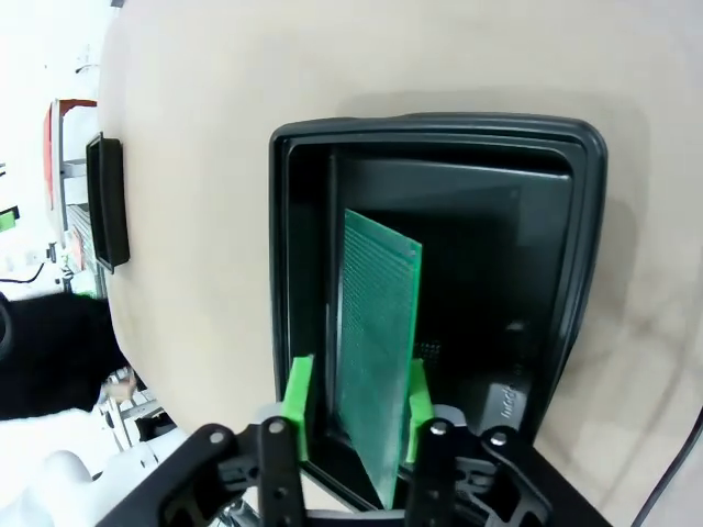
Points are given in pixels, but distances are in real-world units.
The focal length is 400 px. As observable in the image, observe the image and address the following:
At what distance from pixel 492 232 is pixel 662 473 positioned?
12.1 centimetres

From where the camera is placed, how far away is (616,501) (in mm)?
117

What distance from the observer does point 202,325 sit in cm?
33.8

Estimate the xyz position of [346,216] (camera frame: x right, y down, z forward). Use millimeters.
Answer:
(-2, -27, 186)

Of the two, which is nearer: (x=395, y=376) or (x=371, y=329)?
(x=395, y=376)

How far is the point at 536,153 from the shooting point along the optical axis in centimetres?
10.6

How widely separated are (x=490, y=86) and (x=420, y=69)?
0.033m

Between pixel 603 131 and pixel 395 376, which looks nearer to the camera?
pixel 603 131

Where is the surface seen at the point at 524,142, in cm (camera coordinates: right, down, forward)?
(5.0, -3.8, 10.2)

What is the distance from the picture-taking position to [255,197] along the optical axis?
0.241m

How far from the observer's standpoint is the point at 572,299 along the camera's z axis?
9.9cm

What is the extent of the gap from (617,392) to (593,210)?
73 millimetres

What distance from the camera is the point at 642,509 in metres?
0.107

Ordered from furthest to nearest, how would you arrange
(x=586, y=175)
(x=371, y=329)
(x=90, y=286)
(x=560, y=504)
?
(x=90, y=286) → (x=371, y=329) → (x=586, y=175) → (x=560, y=504)

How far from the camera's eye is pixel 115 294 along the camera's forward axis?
59.3 centimetres

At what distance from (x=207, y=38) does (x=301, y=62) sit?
0.127 m

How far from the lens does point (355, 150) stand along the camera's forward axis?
0.561 ft
